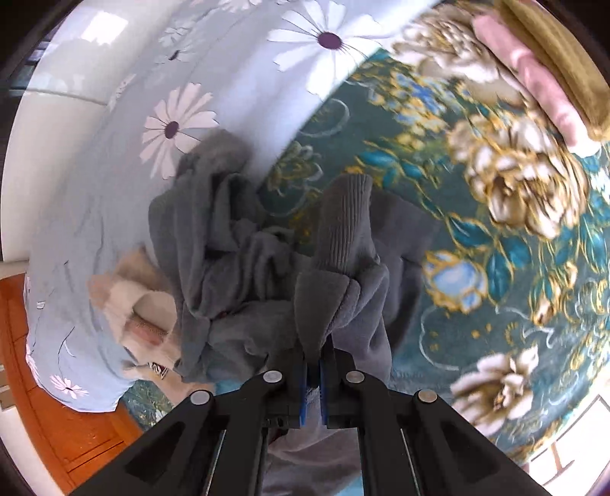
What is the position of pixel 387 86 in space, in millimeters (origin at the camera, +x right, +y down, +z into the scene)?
(94, -209, 205)

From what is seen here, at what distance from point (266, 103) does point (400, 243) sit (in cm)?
22.4

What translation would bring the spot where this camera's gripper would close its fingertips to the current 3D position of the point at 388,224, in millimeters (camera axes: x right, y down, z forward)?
(81, -78, 98)

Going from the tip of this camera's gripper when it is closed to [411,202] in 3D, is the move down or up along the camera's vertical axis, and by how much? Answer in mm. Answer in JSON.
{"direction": "up", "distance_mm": 101}

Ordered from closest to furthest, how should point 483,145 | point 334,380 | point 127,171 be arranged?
point 334,380, point 483,145, point 127,171

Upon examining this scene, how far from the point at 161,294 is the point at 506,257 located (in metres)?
0.471

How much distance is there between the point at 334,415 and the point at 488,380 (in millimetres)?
284

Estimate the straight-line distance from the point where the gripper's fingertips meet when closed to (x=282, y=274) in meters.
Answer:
0.136

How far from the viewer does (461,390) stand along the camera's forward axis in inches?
8.78

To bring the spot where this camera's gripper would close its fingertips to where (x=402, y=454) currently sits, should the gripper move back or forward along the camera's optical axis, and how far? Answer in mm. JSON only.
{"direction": "back", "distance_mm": 87}

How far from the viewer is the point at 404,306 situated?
0.779 ft

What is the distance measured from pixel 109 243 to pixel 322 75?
1.619ft

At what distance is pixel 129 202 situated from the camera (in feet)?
1.054

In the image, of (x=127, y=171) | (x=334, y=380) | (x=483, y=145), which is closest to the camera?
(x=334, y=380)

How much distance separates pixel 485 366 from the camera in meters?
0.209

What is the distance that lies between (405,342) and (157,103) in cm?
52.9

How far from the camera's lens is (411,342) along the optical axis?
240mm

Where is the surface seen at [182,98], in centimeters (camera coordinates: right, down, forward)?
(-19.6, -26.1, 26.0)

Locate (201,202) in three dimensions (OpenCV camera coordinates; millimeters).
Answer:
(-115, -67, 230)

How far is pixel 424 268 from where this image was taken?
22.5 centimetres

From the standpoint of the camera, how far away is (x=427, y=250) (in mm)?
222

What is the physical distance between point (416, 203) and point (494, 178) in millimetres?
106

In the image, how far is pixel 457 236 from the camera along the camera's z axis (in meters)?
0.210

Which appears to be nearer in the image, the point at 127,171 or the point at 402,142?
the point at 402,142

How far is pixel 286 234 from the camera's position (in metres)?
0.265

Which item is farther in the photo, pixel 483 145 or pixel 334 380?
pixel 483 145

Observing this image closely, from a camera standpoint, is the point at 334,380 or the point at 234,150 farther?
the point at 234,150
